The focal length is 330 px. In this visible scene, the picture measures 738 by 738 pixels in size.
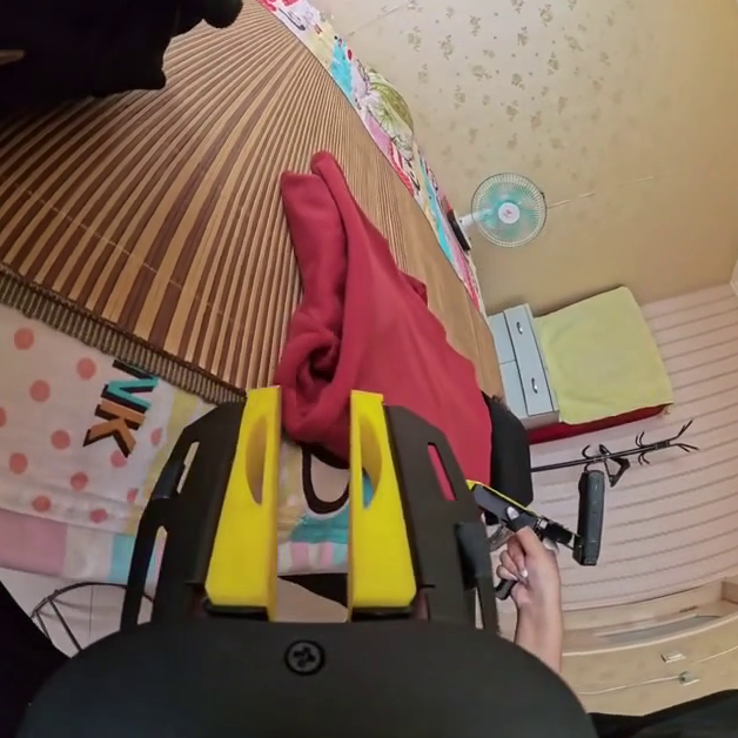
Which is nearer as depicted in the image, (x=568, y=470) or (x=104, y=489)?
(x=104, y=489)

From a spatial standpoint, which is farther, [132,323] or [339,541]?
[339,541]

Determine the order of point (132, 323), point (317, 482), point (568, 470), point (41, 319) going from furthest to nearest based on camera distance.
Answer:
point (568, 470) > point (317, 482) > point (132, 323) > point (41, 319)

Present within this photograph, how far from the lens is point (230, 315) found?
25.8 cm

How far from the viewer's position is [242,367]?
256 mm

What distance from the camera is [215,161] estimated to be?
28.6 cm

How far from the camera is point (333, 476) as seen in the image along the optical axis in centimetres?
33.7

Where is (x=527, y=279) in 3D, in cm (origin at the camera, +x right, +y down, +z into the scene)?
(152.7, -86.9, 297.9)

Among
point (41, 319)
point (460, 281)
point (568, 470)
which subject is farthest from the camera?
point (568, 470)

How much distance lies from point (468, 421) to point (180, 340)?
0.636m

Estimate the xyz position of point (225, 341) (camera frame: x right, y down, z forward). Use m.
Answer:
(-0.113, -0.023, 0.245)

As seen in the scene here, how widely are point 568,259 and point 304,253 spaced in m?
3.166

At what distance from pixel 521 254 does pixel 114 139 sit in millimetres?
3093

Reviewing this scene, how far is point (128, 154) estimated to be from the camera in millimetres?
193

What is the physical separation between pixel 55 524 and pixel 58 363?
10.4 cm

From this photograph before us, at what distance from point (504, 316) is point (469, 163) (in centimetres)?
164.1

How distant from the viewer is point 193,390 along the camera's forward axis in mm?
210

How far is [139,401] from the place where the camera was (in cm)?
17.7

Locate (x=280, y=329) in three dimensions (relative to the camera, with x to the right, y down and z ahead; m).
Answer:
(-0.085, -0.039, 0.313)

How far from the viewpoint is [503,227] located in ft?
6.680

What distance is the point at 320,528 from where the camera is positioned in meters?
0.329

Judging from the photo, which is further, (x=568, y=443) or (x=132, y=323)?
(x=568, y=443)

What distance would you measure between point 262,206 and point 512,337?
3197 mm
